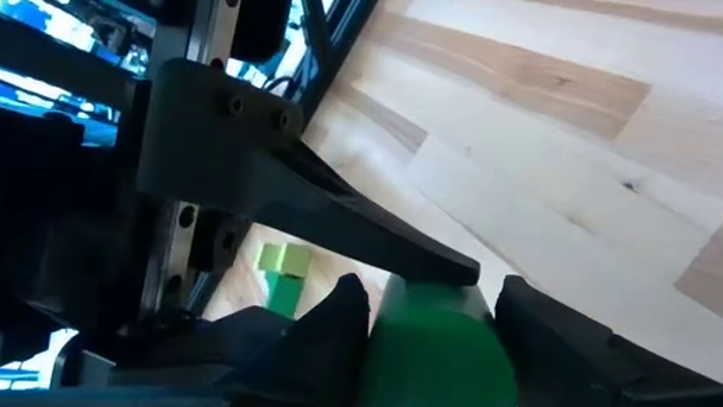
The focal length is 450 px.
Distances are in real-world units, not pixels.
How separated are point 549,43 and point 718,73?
0.381 ft

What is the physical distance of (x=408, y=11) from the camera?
0.479 metres

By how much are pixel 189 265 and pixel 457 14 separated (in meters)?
0.360

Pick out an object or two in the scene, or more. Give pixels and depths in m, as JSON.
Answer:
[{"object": "green cylinder", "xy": [418, 350], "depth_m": 0.083}]

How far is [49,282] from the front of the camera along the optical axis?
0.382 feet

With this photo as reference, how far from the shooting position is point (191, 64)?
3.96 inches

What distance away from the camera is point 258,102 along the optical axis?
12.2 cm

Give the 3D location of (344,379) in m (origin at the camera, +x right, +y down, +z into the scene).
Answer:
(-0.003, 0.029, 0.074)

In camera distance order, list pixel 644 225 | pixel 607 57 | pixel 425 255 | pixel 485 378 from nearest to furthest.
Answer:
pixel 485 378, pixel 425 255, pixel 644 225, pixel 607 57

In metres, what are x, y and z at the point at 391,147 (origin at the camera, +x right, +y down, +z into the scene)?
(0.028, -0.052, 0.421)

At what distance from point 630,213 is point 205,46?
0.222 metres

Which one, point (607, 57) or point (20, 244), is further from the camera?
point (607, 57)

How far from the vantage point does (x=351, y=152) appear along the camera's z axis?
1.548 ft

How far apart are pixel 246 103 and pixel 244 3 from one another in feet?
0.159

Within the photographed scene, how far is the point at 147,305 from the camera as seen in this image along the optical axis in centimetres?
13.0

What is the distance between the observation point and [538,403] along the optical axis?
0.259ft

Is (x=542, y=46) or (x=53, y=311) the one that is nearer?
(x=53, y=311)

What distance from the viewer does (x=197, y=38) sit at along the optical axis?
123mm
